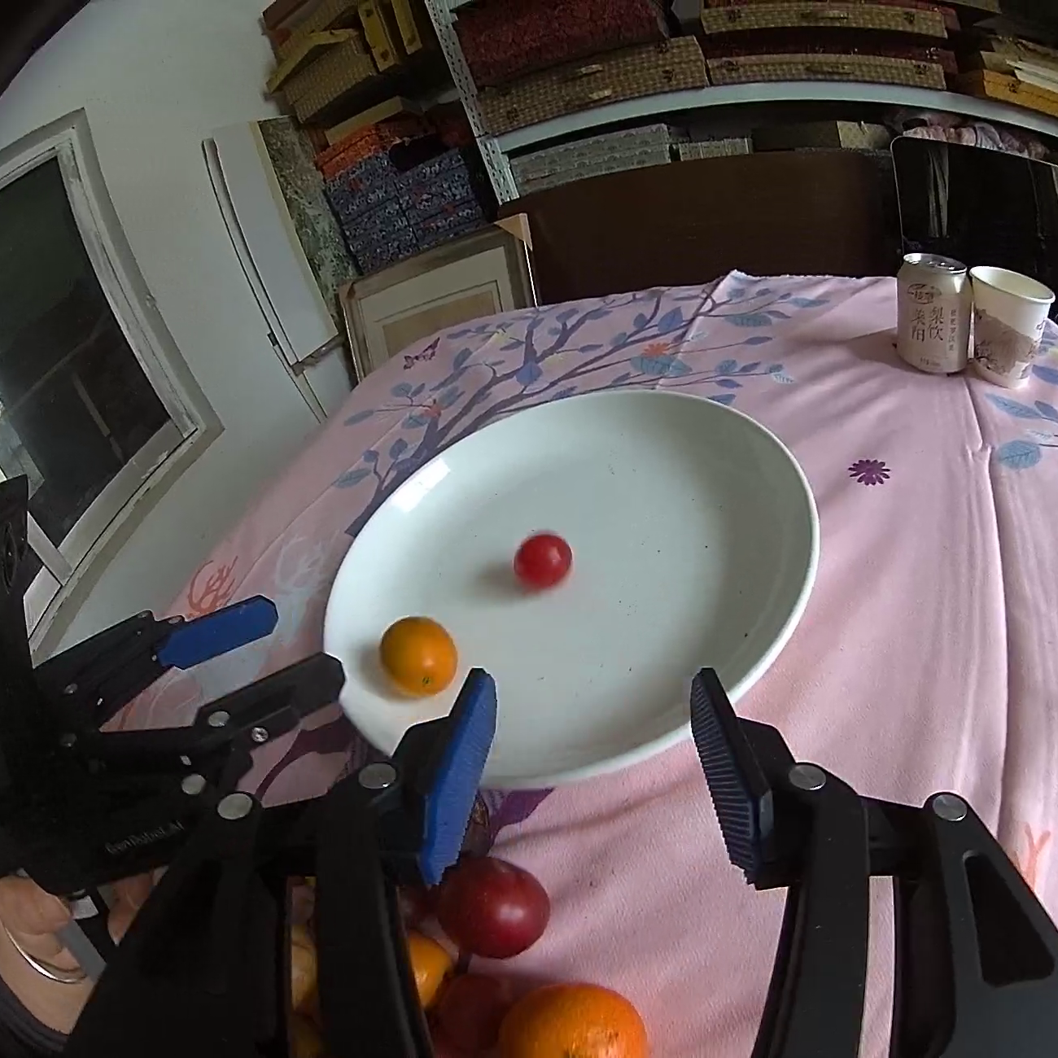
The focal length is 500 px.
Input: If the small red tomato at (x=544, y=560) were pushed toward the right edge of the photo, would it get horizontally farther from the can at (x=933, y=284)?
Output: No
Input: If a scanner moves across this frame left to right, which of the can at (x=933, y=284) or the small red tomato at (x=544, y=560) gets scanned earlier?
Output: The small red tomato
